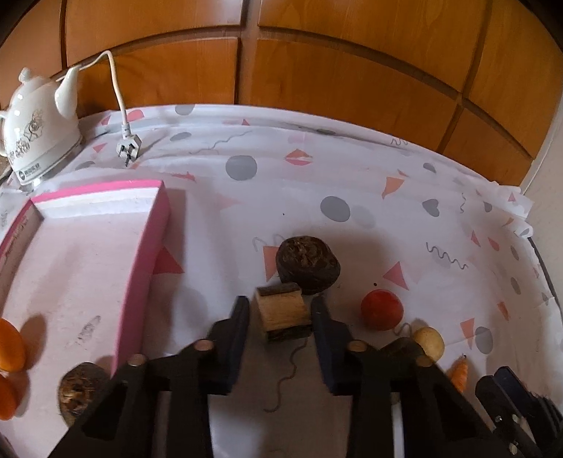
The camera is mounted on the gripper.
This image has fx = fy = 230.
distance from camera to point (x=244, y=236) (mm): 171
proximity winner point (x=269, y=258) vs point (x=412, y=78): point (x=269, y=258)
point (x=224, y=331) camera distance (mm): 85
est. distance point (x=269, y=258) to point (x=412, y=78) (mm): 366
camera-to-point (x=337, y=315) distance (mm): 140
